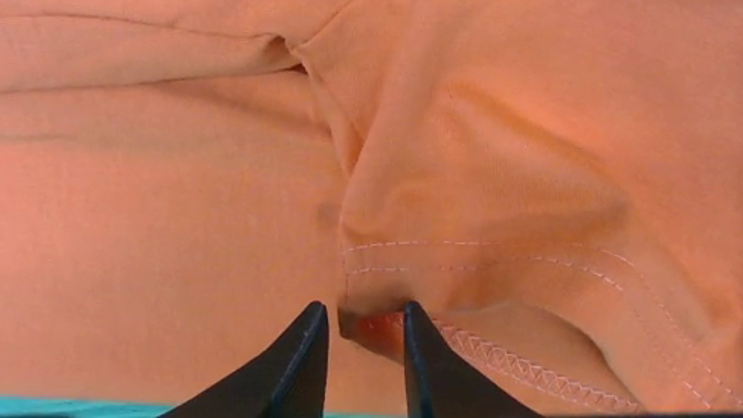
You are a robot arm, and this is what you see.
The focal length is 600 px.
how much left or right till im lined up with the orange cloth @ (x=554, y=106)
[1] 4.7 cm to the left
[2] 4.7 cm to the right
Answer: 2
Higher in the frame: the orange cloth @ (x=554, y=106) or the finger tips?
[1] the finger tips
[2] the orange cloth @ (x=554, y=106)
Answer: 2
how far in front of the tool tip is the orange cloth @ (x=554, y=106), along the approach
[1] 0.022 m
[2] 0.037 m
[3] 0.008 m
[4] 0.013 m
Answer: 2
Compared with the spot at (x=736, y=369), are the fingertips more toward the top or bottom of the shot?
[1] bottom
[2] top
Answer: 2
